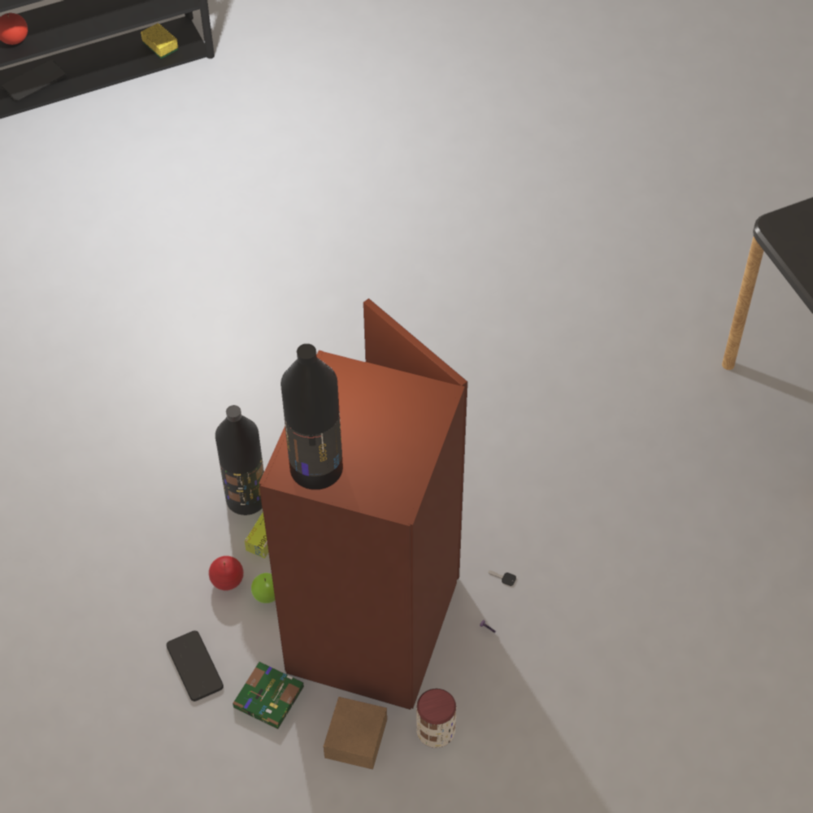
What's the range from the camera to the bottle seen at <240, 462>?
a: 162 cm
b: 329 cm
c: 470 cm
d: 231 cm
b
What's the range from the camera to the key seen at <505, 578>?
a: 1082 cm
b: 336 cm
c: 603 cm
b
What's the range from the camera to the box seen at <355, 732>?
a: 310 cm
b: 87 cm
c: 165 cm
a
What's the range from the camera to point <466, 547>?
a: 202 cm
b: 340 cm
b
